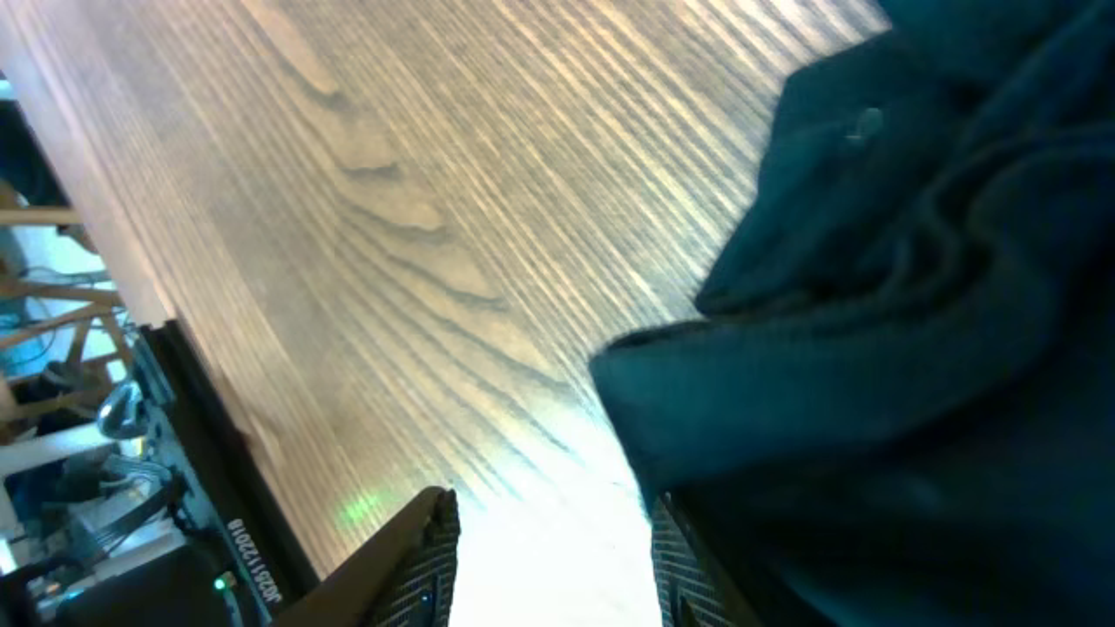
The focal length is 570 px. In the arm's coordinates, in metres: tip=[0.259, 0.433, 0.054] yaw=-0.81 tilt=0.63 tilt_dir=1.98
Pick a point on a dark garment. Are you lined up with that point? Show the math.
Dark garment: at (873, 415)
Going straight down, the gripper lands at: (690, 403)
Error right in the image ≈ 0.042 m
Error up in the image ≈ 0.015 m, after correcting for the viewing angle (in raw pixels, the point is below the landing spot)
Image right, in the arm's axes = (cos(yaw), sin(yaw)) = (cos(-0.81), sin(-0.81)) = (0.689, -0.724)
Image up, in the arm's axes = (-sin(yaw), cos(yaw)) = (0.724, 0.689)
Move = error right × image right + error up × image up = 0.042 × (0.689, -0.724) + 0.015 × (0.724, 0.689) = (0.040, -0.020) m
Target = tip + move = (0.259, 0.433) + (0.040, -0.020) = (0.299, 0.413) m
Length of the move = √(0.040² + (-0.020)²) = 0.045 m
Lined up (within 0.02 m)? 0.045 ≥ 0.02, so no
